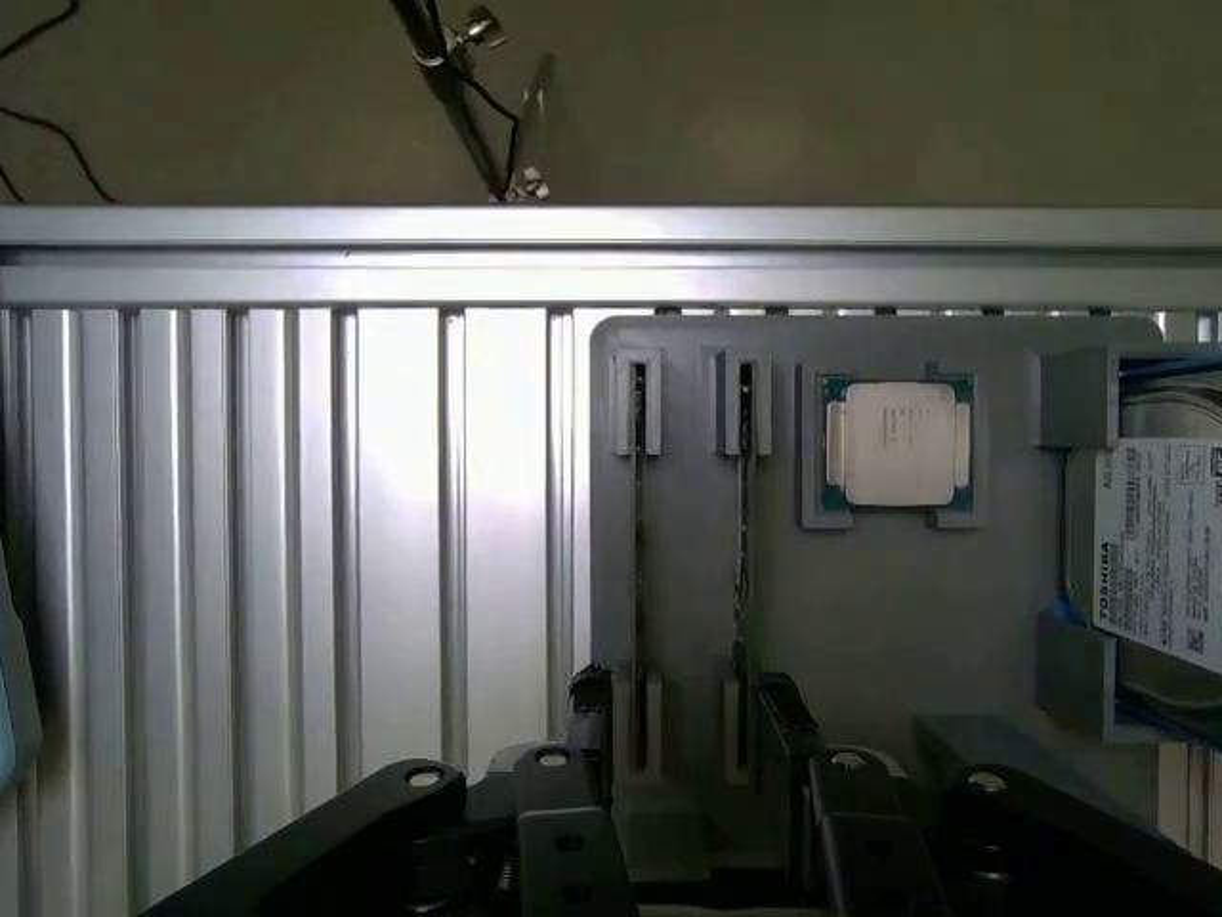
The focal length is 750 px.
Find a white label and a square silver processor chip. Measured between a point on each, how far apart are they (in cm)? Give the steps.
White label: pixel (1156, 486), depth ≈ 21.7 cm
Square silver processor chip: pixel (898, 440), depth ≈ 25.3 cm
Offset in the image plane ≈ 6.3 cm
Depth offset = 25.3 - 21.7 = 3.6 cm
Straight-line distance = √(offset in the image plane² + depth offset²) = √(6.3² + 3.6²) = 7.3 cm
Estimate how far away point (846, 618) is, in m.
0.27
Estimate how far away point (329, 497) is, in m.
0.27
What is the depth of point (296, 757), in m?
0.28
